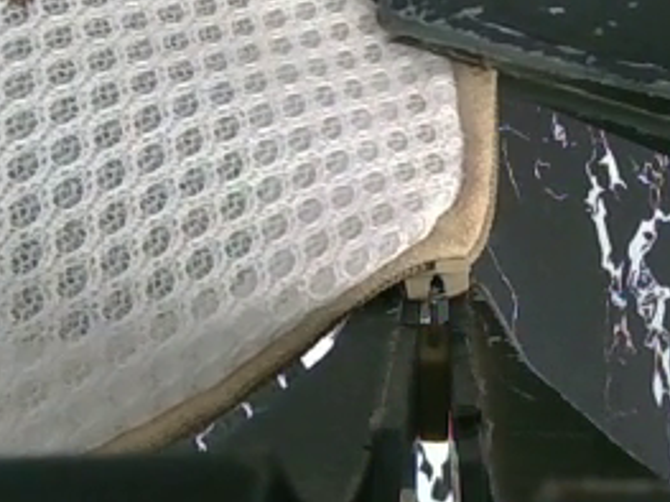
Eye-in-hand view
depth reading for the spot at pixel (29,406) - 11.1 cm
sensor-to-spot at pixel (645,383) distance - 42.9 cm
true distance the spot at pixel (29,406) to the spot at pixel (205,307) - 2.1 cm
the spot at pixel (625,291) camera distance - 41.3 cm
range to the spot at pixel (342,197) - 12.0 cm
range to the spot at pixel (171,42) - 11.6 cm
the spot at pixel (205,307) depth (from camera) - 11.5 cm
